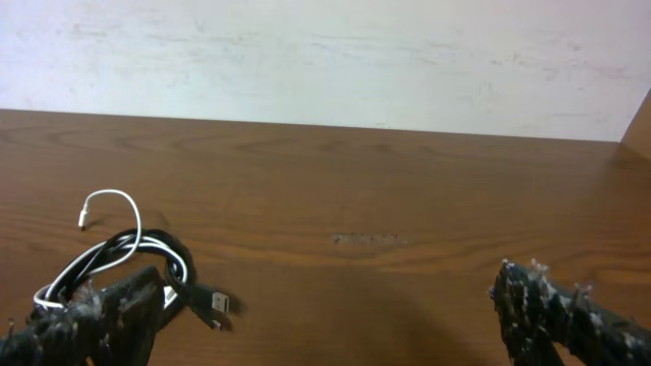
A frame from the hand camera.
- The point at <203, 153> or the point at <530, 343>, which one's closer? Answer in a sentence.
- Between the point at <530, 343> and the point at <203, 153>, the one closer to the camera is the point at <530, 343>.
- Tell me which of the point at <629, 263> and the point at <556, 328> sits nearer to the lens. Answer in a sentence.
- Comparing the point at <629, 263> with the point at <556, 328>, the nearer to the camera is the point at <556, 328>.
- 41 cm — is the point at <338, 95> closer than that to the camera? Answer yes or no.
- no
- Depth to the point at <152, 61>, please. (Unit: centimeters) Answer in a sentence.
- Relative to the camera, the point at <152, 61> sits at a depth of 55.2 cm.
